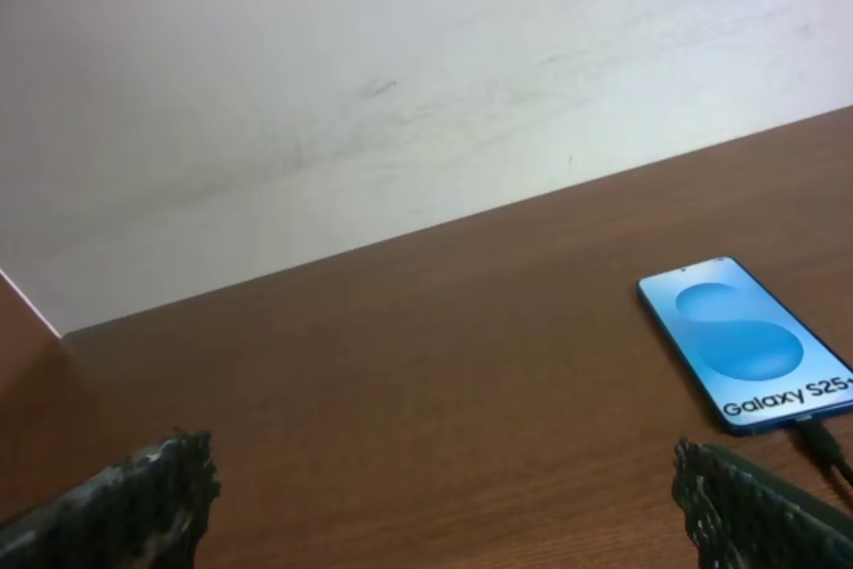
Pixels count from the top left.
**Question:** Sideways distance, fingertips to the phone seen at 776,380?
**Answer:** 179 mm to the right

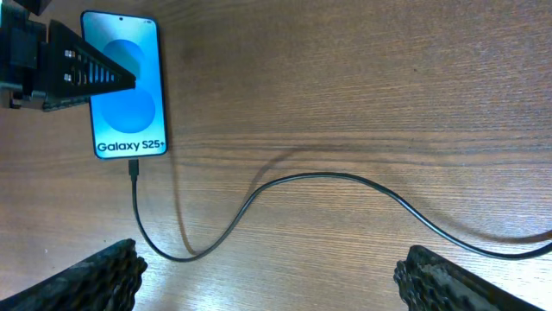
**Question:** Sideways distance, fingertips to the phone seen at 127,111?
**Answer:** 167 mm to the left

